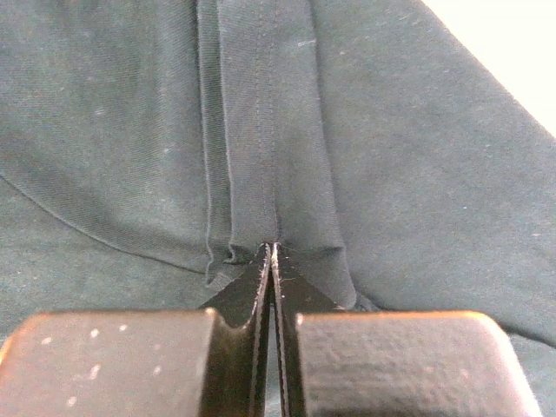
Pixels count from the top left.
In this image, the depth of the black cloth t-shirt at 113,130 is roughly 13.1 centimeters.
The camera sees the spot at 95,105 at a depth of 12.8 centimeters.
Taking depth into account, the black cloth t-shirt at 113,130 and the spot at 219,135 are 4.2 centimeters apart.
